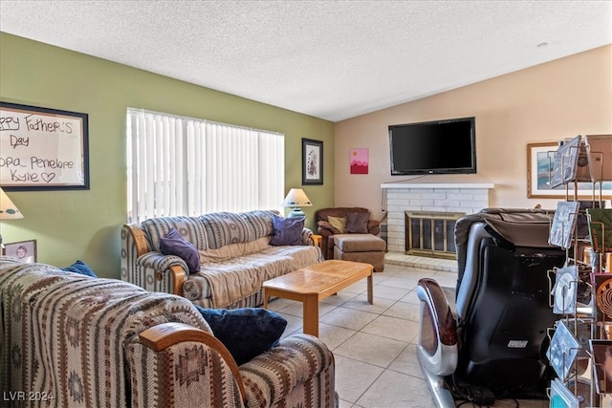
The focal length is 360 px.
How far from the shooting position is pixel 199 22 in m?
2.79

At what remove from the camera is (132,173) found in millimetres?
3564

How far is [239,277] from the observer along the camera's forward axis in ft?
10.9

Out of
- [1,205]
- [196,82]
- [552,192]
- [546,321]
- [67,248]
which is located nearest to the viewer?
[546,321]

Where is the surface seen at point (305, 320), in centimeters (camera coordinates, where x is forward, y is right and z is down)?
(276, 0, 89)

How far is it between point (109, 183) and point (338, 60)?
2631 millimetres

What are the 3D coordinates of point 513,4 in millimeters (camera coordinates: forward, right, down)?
(3238, 1850, -1785)

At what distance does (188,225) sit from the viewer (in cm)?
376

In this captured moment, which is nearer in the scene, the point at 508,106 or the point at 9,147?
the point at 9,147

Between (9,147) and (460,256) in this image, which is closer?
(460,256)

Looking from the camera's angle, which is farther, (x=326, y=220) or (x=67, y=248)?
(x=326, y=220)

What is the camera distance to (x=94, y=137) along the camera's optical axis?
3244 millimetres

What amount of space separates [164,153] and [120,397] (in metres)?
3.27

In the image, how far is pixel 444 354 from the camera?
6.37ft

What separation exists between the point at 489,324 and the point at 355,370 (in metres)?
1.01

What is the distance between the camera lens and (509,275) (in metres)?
1.70

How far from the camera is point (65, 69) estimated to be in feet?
9.88

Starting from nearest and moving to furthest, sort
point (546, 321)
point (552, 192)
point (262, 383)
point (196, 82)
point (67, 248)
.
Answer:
point (262, 383) < point (546, 321) < point (67, 248) < point (196, 82) < point (552, 192)

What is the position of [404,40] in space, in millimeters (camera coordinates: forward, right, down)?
(3656, 989, -1649)

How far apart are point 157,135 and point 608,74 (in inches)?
222

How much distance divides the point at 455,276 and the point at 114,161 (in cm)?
439

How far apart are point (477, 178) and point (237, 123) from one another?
12.0ft

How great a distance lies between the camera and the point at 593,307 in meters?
1.01
